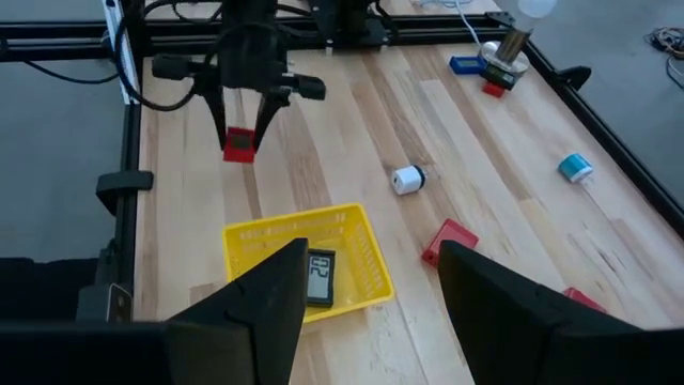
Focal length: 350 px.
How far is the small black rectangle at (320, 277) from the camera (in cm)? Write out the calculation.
Physical size ≈ 6.2 cm
Edge pixels: (320, 250), (320, 306)
Size in the image = 306 - 250 = 56 px
Distance = focal length × physical size / size in the image = 350 × 6.2 / 56 = 38.8 cm
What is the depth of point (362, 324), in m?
0.371
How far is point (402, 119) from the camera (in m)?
0.562
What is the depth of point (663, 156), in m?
2.056
